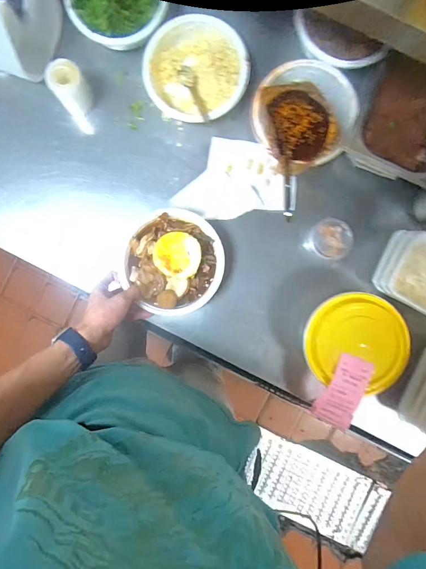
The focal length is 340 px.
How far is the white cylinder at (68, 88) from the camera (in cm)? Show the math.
Opposite edges: (50, 62), (90, 110)
Physical span ≈ 10.7 cm
Apparent span = √((90 - 50)² + (110 - 62)²) = 62 px
Depth = focal length · physical span / apparent span = 340 · 10.7 / 62 = 58.7 cm
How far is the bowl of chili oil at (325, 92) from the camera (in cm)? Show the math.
Opposite edges: (301, 59), (301, 171)
Physical span ≈ 18.7 cm
Apparent span = 171 - 59 = 112 px
Depth = focal length · physical span / apparent span = 340 · 18.7 / 112 = 56.8 cm
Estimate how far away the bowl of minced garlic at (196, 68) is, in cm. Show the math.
Opposite edges: (196, 13), (196, 123)
Physical span ≈ 19.1 cm
Apparent span = 123 - 13 = 110 px
Depth = focal length · physical span / apparent span = 340 · 19.1 / 110 = 59.0 cm
